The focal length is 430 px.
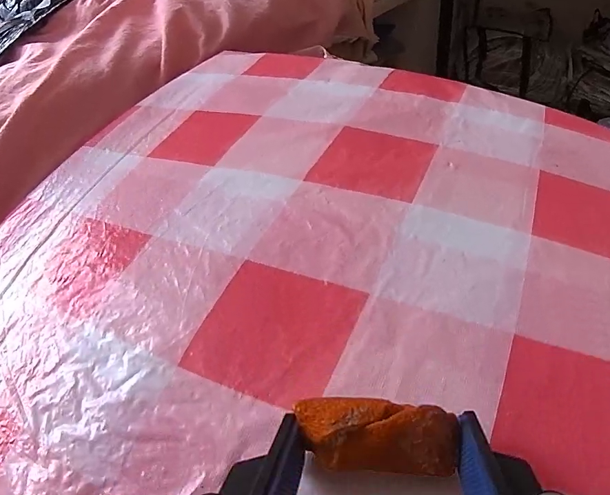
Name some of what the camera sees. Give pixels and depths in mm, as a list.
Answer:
- orange peel (380, 435): 98 mm

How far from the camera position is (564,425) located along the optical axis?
0.108 m

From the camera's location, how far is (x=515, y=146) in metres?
0.213

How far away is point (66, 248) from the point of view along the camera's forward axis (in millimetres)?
206

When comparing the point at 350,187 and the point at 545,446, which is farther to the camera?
the point at 350,187

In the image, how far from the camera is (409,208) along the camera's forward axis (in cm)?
18.7

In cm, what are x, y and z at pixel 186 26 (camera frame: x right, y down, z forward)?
(-12.3, -21.9, 36.5)

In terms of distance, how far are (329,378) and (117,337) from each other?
9.0cm

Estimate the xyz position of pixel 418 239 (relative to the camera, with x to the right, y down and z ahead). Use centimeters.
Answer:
(4.7, -0.4, 17.3)

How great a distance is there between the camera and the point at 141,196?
0.224m

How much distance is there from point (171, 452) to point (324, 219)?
115 mm

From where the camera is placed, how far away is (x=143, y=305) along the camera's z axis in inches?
6.68

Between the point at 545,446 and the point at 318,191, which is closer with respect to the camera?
the point at 545,446

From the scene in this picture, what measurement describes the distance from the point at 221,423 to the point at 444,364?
0.077 meters

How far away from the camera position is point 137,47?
34.7 cm

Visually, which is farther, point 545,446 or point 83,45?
point 83,45

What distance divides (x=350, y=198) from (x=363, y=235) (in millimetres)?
25

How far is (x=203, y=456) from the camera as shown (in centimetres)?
12.2
